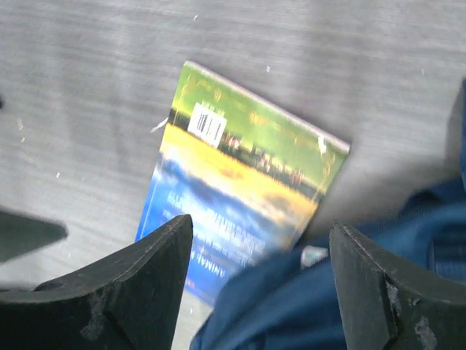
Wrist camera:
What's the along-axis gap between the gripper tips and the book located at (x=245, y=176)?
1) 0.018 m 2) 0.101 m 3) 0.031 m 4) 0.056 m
2
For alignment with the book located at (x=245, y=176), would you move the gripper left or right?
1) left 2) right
1
